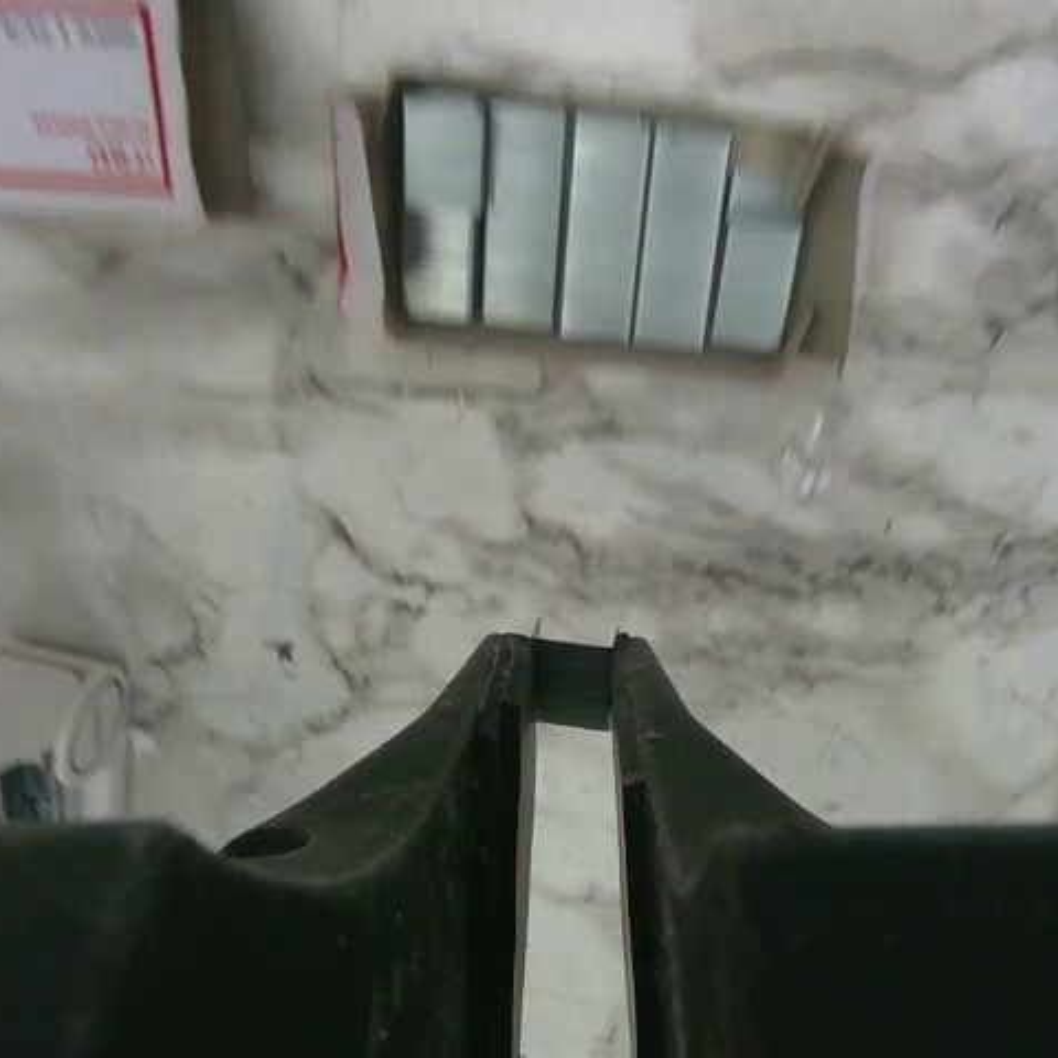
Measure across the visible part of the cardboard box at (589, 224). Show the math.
Physical span: about 9.0 cm
Edge pixels: (339, 204), (870, 248)
Span in pixels = sqrt((870 - 339)^2 + (248 - 204)^2) = 533 px
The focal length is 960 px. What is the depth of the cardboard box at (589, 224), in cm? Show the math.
Distance = focal length * physical span / span in pixels = 960 * 9.0 / 533 = 16.2 cm
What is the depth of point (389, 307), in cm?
16.4
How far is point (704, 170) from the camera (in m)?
0.157
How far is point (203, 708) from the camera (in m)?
0.215
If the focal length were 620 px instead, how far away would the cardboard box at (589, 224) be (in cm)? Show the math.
Distance = focal length * physical span / span in pixels = 620 * 9.0 / 533 = 10.5 cm
